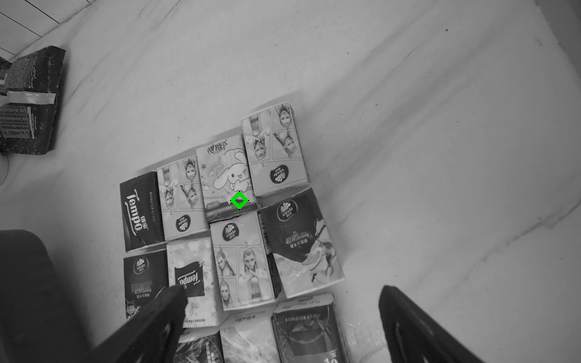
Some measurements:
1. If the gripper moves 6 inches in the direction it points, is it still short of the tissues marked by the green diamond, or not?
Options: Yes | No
No
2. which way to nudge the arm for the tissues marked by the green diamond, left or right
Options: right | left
left
